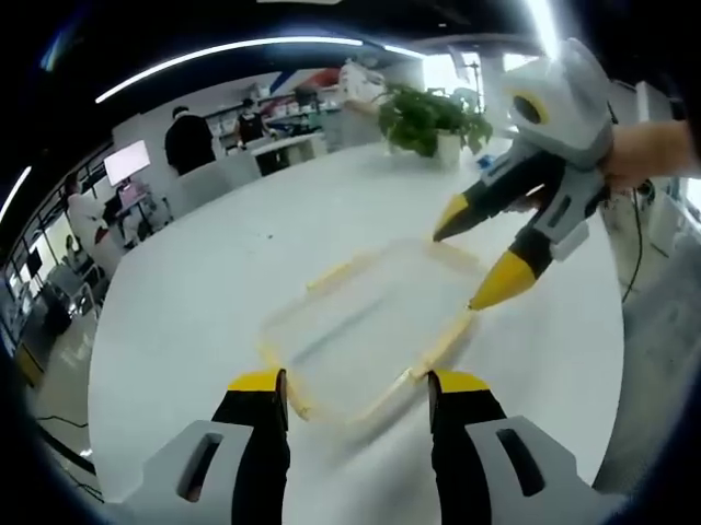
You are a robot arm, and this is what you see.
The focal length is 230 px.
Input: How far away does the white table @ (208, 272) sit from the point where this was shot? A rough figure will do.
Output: 36 cm
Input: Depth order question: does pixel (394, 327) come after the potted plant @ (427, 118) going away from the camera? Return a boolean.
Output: false
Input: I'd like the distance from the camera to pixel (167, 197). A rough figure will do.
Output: 67 cm
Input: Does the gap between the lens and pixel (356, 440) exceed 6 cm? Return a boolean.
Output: true
